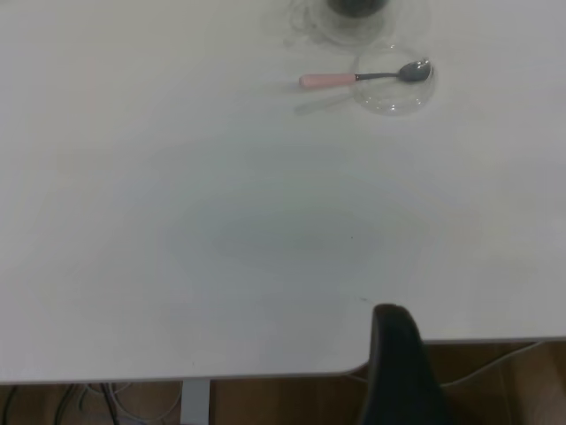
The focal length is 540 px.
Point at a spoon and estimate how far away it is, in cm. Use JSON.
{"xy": [417, 71], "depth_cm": 56.3}
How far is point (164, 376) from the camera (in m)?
0.46
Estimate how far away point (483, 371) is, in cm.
124.7
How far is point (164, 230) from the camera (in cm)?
50.8
